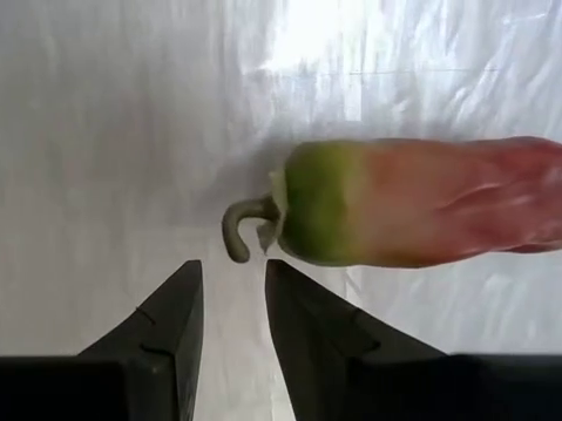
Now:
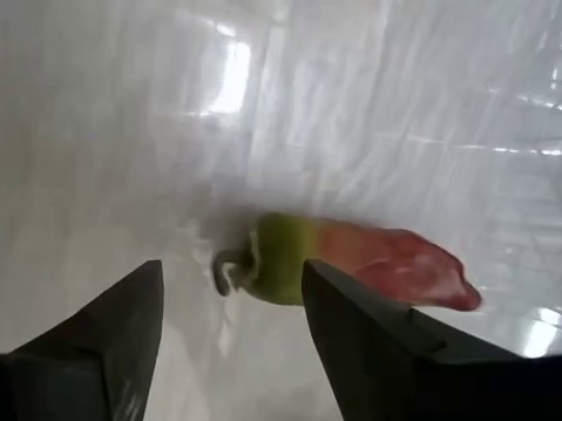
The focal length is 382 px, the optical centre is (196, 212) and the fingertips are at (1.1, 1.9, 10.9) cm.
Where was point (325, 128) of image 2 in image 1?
[420, 32]
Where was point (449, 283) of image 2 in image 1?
out of view
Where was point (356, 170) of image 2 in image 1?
[478, 80]
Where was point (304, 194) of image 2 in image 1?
[399, 129]
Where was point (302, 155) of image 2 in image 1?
[391, 81]
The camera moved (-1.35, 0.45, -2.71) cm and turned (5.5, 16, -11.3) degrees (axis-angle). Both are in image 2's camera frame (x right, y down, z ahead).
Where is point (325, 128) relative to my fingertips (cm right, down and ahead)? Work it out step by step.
In image 1: (420, 32)
Lens distortion: small, but the point shifts too little to triangulate reliably
Estimated depth: about 16.3 cm
Right of the camera = (x - centre x) * depth / focal length = (325 - 196) * 16.3 / 382 = 5.5 cm
Down from the camera = (y - centre y) * depth / focal length = (128 - 212) * 16.3 / 382 = -3.6 cm
Offset = (right, down, depth) - fingertips = (5.5, -3.6, 16.3) - (1.1, 1.9, 10.9) = (4.4, -5.5, 5.4) cm
If I closed now, would that point be between the fingertips? no
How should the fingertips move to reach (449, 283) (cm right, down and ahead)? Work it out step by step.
In image 1: out of view, so can't triangulate
Estimated depth: about 16.8 cm
Right of the camera: about 11.3 cm
Down from the camera: about 3.1 cm
Offset = (right, down, depth) - fingertips = (11.3, 3.1, 16.8) - (1.1, 1.9, 10.9) = (10.2, 1.2, 5.9) cm
If I closed now, would that point be between the fingertips? no
